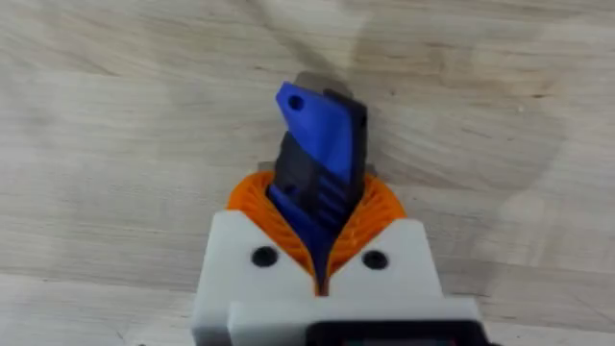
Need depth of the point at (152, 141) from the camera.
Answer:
8.0 inches.
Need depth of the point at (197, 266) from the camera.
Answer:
8.9 inches.
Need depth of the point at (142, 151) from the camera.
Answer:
8.1 inches.
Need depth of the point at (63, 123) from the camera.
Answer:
7.9 inches.
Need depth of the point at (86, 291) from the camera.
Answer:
9.3 inches.
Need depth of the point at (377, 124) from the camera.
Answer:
7.7 inches.
